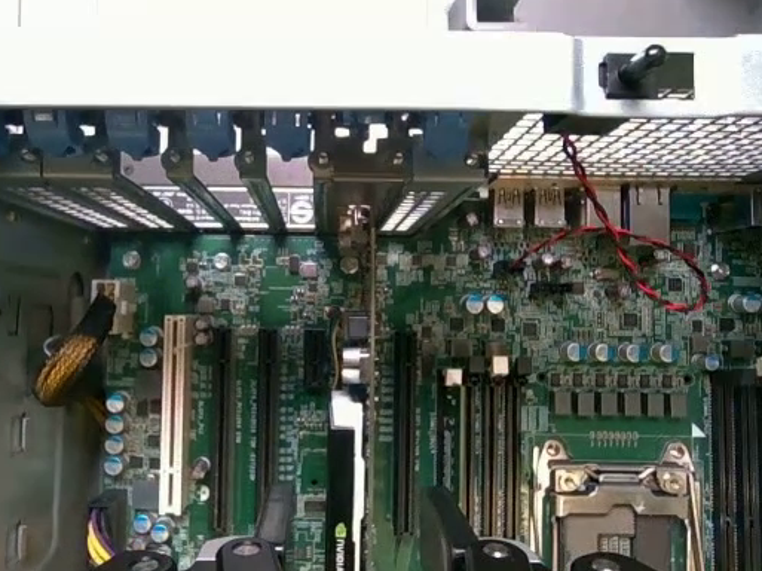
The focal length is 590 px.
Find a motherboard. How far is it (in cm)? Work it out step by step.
Position in the image: (539, 388)
Edges: (104, 438), (740, 402)
Size in pixels = √((740 - 104)² + (438 - 402)²) = 637 px
True size ≈ 28.5 cm
Depth = focal length · true size / size in pixels = 590 · 28.5 / 637 = 26.4 cm
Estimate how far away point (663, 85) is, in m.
0.119
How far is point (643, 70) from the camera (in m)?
0.113
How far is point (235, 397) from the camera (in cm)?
26.5
